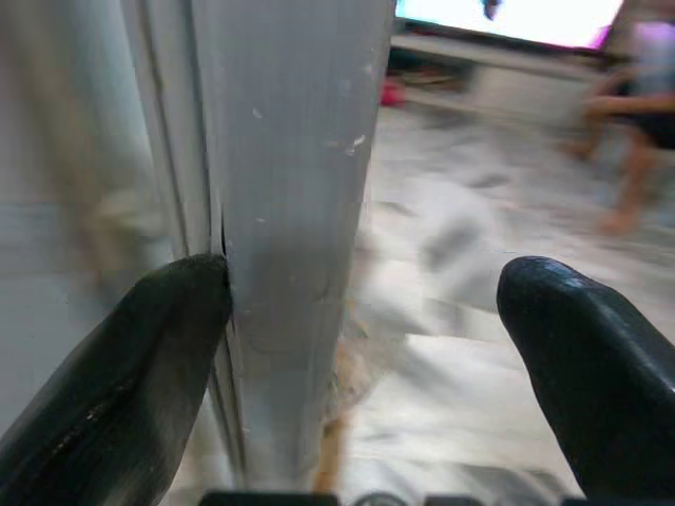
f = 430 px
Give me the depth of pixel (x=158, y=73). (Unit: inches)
3 in.
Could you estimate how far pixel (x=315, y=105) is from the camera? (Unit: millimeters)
74 mm.
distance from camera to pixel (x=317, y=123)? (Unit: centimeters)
8 cm.
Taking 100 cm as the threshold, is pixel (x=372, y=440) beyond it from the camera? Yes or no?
No.
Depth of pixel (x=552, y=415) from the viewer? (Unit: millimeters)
82 mm.
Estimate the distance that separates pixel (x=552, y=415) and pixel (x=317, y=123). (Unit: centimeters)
7 cm.
